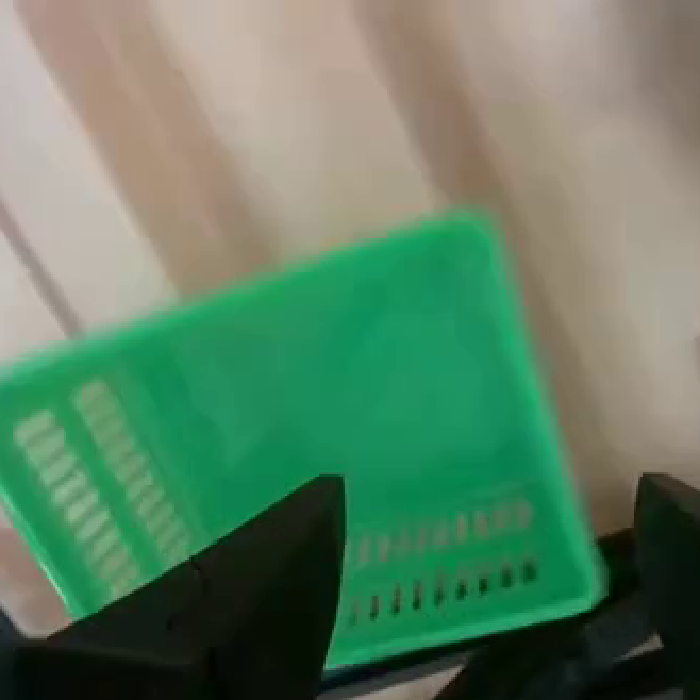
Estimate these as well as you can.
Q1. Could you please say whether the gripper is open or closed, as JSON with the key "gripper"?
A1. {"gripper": "open"}

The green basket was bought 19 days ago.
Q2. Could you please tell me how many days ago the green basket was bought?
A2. 19 days ago

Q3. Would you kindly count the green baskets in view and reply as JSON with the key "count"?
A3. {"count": 1}

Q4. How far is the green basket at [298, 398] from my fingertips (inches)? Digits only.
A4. 5.8

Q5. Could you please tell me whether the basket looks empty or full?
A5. The basket looks empty.

